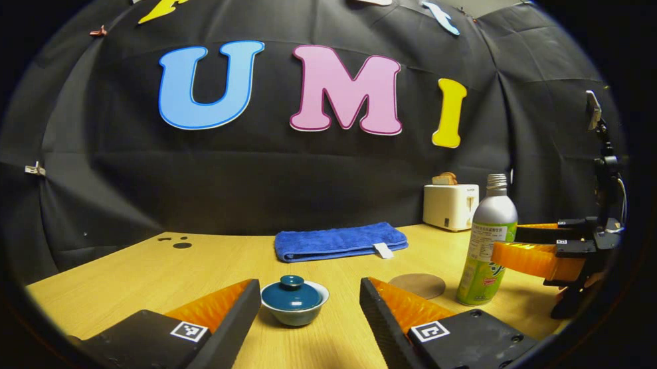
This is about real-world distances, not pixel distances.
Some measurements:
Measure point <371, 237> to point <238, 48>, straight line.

30 in

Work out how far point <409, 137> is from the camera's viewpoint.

29 in

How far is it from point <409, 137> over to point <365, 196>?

12 in

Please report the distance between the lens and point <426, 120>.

29 in

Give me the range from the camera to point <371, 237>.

21 in

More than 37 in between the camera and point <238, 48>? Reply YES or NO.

NO

